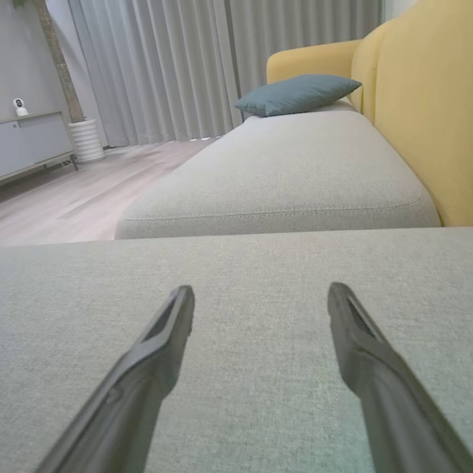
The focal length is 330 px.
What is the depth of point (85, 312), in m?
0.244
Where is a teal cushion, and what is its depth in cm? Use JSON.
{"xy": [305, 92], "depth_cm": 148.1}
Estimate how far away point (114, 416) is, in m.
0.065
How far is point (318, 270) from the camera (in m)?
0.256
